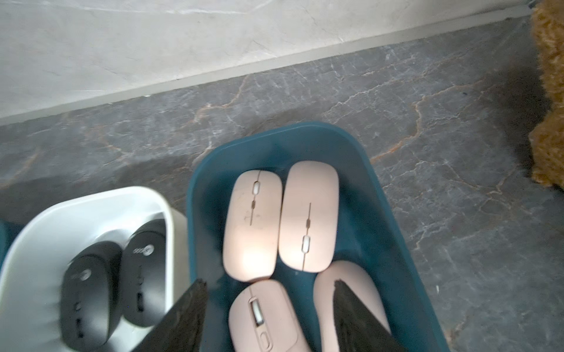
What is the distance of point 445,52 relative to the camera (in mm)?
274

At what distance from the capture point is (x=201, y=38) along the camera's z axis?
0.939 feet

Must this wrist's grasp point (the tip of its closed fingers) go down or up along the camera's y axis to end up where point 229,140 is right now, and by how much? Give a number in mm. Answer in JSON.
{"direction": "up", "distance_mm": 95}

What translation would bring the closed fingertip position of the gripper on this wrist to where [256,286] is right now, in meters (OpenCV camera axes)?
(-0.014, 0.046, 0.090)

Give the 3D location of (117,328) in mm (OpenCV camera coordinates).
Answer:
(-158, 148, 204)

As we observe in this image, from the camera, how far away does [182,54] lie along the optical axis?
30.3 cm

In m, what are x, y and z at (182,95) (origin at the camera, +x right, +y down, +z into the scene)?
(-0.137, -0.116, 0.305)

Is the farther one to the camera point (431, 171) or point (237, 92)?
point (237, 92)

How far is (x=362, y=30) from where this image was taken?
0.991 feet

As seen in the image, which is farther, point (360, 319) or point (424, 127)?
point (424, 127)

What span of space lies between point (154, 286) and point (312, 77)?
1.001 feet

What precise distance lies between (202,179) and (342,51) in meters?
0.27

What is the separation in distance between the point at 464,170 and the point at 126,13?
0.44 m

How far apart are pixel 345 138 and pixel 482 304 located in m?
0.19

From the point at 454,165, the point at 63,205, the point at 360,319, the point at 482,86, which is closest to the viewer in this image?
the point at 360,319

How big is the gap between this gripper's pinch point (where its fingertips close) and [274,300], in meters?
0.10

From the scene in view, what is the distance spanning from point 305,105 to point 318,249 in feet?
0.58

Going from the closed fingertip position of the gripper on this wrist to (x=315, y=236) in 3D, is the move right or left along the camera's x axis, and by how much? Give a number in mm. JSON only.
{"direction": "right", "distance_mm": 41}

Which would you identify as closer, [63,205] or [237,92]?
[63,205]

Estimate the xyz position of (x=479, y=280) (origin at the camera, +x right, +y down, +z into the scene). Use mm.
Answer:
(198, 92, 187)

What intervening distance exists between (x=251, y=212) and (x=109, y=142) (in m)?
0.25

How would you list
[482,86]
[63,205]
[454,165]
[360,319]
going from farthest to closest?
[482,86], [454,165], [63,205], [360,319]

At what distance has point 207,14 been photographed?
262 millimetres

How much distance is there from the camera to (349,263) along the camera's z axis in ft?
0.63

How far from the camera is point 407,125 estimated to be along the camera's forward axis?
246 mm

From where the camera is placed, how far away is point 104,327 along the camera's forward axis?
192mm

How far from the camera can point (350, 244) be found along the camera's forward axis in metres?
0.20
